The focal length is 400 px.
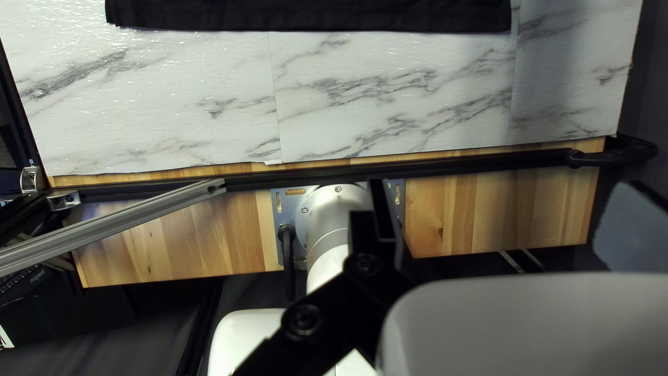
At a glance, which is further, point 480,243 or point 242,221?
point 480,243

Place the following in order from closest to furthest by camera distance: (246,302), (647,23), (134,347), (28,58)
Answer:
(28,58), (647,23), (134,347), (246,302)

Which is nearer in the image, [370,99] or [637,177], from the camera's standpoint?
[370,99]

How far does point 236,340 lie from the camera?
0.29m

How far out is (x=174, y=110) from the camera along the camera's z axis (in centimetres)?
49.7

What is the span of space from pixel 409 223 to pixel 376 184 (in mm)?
459

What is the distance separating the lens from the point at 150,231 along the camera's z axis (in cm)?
56.2

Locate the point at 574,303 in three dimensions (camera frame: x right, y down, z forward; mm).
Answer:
(45, 21, 74)

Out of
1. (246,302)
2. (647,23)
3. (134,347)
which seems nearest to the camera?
(647,23)

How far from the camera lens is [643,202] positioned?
0.427ft

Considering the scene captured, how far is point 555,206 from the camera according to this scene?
59.1cm

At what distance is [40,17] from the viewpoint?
1.470 ft

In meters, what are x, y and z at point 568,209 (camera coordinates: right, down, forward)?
(0.348, 0.032, 0.594)

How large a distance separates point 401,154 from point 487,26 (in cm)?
18.7

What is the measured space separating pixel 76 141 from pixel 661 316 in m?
0.58

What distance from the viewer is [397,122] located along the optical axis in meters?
0.53

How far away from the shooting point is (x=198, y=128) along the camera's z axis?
50.7cm

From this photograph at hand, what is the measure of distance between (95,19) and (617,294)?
1.786 feet

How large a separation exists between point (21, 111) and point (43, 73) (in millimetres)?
60

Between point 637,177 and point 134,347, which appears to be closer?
point 637,177

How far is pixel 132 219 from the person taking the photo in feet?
1.44

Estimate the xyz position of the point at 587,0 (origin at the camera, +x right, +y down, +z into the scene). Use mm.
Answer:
(310, -229, 488)

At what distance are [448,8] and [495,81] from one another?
113 mm
